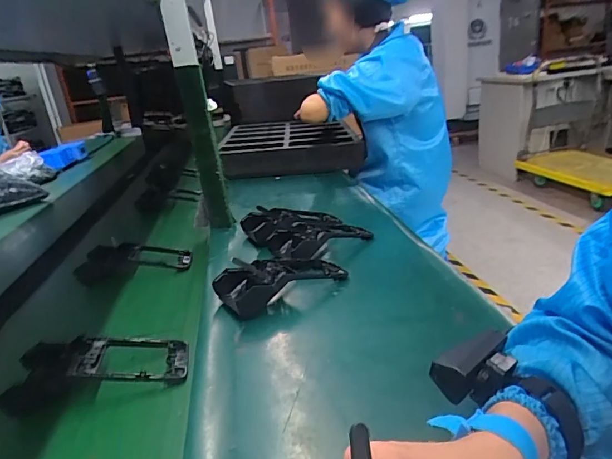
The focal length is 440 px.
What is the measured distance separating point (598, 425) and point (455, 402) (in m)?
0.10

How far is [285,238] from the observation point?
0.74 metres

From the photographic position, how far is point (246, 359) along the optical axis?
0.48 m

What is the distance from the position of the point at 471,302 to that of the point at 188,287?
1.368 feet

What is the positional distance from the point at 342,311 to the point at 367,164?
0.86 m

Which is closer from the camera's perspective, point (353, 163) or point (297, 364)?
point (297, 364)

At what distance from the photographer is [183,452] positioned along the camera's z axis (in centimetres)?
37.4

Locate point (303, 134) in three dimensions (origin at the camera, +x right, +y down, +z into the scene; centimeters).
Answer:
(-0.8, -27.8, 128.1)

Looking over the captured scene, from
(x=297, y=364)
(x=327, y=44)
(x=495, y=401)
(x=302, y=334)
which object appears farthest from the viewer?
(x=327, y=44)

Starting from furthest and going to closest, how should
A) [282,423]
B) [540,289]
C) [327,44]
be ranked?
[327,44] > [540,289] > [282,423]

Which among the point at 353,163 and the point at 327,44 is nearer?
the point at 353,163

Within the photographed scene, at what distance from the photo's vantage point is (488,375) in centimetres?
33.3

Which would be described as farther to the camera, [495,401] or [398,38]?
[398,38]

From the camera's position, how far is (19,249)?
124.8cm

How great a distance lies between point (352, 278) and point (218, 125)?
2.20 meters

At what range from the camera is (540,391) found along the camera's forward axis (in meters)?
0.32

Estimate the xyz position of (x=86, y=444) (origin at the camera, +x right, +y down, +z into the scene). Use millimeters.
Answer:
(-208, 203, 414)

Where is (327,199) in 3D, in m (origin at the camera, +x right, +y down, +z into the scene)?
(0.049, -0.070, 1.011)

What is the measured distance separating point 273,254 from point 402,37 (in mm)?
847

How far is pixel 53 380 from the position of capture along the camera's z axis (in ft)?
1.45

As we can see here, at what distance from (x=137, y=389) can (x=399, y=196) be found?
40.09 inches

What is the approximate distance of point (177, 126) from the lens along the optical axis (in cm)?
267.4

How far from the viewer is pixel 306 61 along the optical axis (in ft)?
8.24
